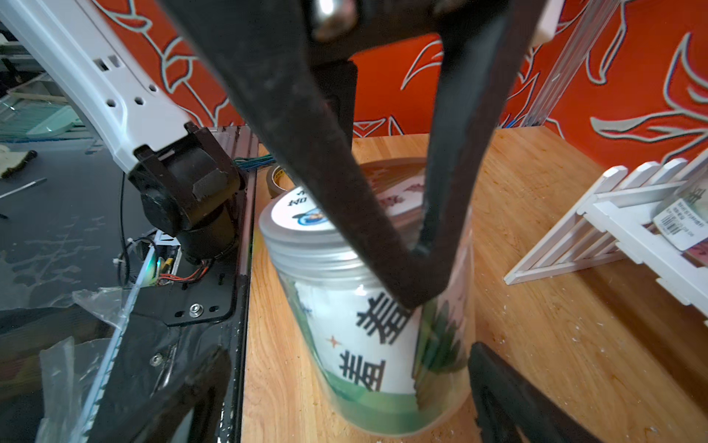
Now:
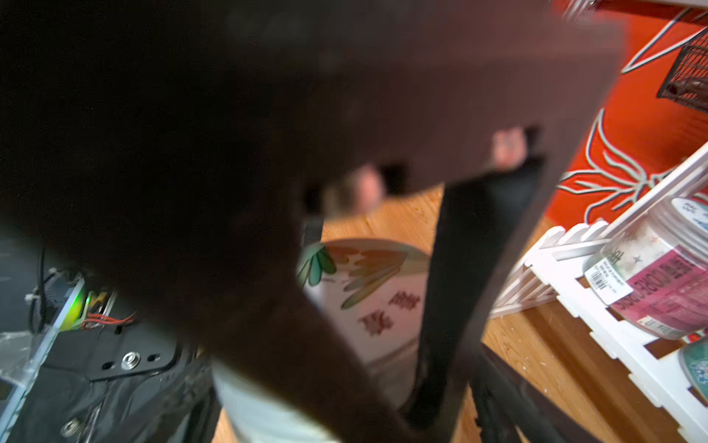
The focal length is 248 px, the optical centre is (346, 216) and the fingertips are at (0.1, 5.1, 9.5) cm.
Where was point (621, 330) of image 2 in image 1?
[699, 276]
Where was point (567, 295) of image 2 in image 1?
[628, 240]
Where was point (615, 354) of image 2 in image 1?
[688, 300]
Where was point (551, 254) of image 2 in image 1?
[610, 199]
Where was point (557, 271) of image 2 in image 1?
[617, 217]
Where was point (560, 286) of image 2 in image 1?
[620, 231]
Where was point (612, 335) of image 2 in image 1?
[686, 279]
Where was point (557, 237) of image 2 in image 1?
[618, 178]
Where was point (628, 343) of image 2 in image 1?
[707, 288]
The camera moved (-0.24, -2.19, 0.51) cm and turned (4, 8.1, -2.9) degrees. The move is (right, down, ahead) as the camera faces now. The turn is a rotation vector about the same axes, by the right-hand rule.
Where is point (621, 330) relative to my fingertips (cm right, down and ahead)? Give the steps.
In image 1: (699, 276)
Lens distortion: small, but non-square pixels can throw off triangulation
Estimated depth ~ 20.1 cm
Right of the camera ~ 22.4 cm
Down from the camera ~ 8.7 cm
Offset = (right, down, depth) - fingertips = (22.4, 8.7, 20.1) - (0.1, 5.1, 9.5) = (22.3, 3.6, 10.6) cm
Is that point where the fingertips would close? no
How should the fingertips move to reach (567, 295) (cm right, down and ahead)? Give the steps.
In image 1: (628, 240)
Lens distortion: small, but non-square pixels can throw off triangulation
Estimated depth ~ 22.2 cm
Right of the camera ~ 19.8 cm
Down from the camera ~ 6.6 cm
Offset = (right, down, depth) - fingertips = (19.8, 6.6, 22.2) - (0.1, 5.1, 9.5) = (19.7, 1.5, 12.7) cm
Is that point where the fingertips would close? no
